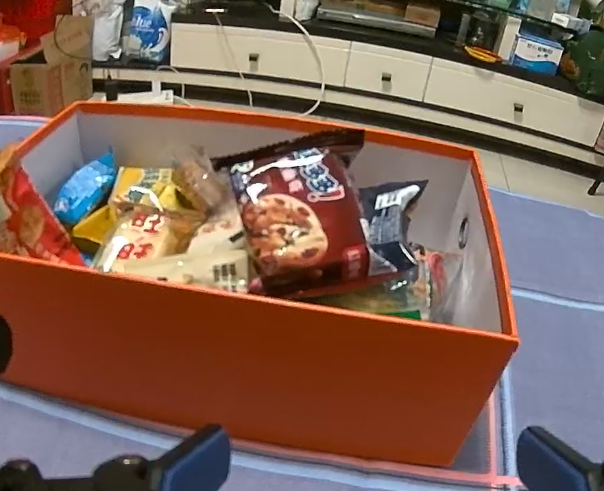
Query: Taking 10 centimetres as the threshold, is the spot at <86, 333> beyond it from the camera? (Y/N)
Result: Y.
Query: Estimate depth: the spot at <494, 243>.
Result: Approx. 24.3 centimetres.
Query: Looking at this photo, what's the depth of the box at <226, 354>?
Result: Approx. 21.2 centimetres.
